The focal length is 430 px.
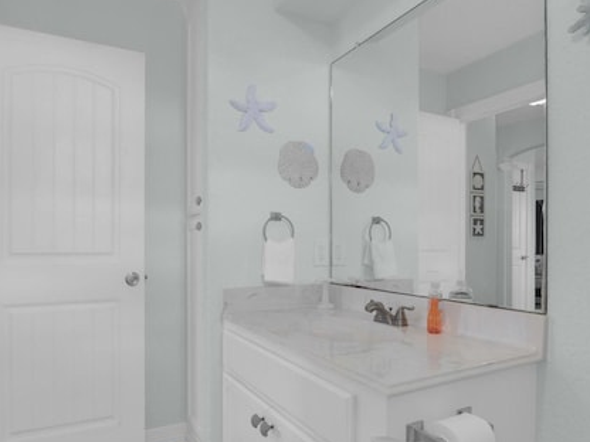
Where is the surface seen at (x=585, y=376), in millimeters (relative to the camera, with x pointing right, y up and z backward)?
(731, -393, -1071)

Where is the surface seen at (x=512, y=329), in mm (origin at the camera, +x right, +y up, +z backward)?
(632, -317, -1242)

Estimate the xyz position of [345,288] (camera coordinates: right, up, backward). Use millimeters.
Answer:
(229, -311, -1957)

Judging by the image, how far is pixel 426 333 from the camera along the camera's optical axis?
1429mm

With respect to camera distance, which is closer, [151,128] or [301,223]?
[301,223]

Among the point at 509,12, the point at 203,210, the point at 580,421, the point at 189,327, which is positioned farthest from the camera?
the point at 189,327

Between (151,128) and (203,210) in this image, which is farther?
(151,128)

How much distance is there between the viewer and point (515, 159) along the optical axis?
4.30 ft

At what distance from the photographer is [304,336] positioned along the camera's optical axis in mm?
1375

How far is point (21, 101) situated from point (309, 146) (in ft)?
4.37

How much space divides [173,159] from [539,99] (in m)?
1.82

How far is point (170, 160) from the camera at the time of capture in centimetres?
244

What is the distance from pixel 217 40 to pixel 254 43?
17cm

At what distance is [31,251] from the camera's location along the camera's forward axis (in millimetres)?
1981

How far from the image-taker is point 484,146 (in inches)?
55.8

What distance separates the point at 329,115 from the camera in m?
2.12

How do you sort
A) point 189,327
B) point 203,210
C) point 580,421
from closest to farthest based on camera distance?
point 580,421, point 203,210, point 189,327

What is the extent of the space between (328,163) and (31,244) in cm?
143

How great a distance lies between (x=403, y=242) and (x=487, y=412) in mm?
777

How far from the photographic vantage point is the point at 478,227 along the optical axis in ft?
4.65

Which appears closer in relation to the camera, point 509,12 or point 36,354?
point 509,12

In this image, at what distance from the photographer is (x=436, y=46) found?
5.18 ft

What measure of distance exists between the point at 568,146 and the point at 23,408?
2.36 metres
